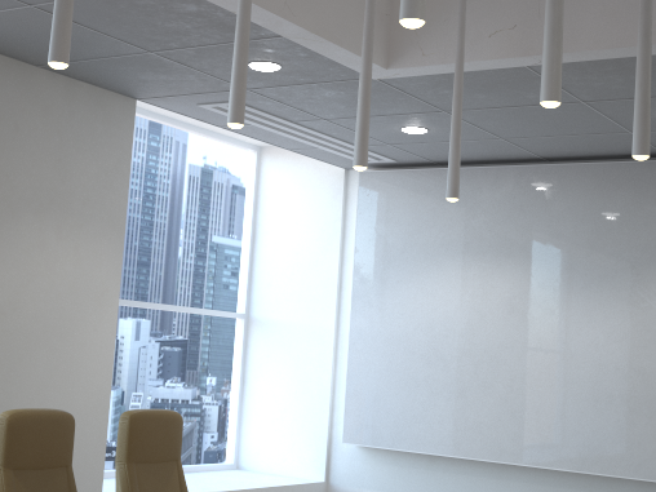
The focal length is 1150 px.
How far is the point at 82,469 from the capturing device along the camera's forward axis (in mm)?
7868

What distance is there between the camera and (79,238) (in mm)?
7822

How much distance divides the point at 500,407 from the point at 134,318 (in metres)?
3.18

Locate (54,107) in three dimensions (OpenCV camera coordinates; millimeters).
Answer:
(-1841, -931, 7612)

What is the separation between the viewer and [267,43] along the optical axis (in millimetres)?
6578

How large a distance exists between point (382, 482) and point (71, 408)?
137 inches

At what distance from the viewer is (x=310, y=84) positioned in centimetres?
751

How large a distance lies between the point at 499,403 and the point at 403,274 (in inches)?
55.8

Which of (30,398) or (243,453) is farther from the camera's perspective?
(243,453)

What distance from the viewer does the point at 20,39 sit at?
22.4ft

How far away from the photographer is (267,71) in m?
7.25

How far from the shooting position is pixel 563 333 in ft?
30.6

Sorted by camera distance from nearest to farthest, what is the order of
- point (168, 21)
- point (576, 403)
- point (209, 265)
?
point (168, 21) → point (576, 403) → point (209, 265)

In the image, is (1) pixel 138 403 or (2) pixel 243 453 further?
(2) pixel 243 453

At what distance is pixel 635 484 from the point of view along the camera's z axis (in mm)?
9097

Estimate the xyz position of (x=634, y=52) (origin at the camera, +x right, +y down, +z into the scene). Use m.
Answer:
(1.66, -1.05, 6.29)

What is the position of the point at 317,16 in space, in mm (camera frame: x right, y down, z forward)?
(-62, -1272, 6307)

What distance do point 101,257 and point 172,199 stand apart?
7.59 feet

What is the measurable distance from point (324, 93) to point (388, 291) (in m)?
2.89

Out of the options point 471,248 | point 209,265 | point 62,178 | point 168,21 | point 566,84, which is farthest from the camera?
point 209,265

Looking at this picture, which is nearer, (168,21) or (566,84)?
(168,21)

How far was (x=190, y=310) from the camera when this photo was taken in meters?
10.4

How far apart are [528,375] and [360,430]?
1646 millimetres
